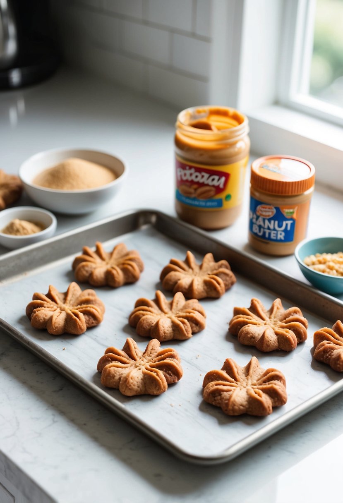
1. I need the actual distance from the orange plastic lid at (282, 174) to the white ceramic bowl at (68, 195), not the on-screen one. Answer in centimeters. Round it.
About 23 centimeters
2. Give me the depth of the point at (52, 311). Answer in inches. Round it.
About 37 inches
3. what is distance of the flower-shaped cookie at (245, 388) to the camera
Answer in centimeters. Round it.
About 85 centimeters
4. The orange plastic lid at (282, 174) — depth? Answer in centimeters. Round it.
About 102 centimeters
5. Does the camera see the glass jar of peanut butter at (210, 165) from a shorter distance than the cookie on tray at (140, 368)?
No
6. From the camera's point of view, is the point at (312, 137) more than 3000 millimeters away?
No
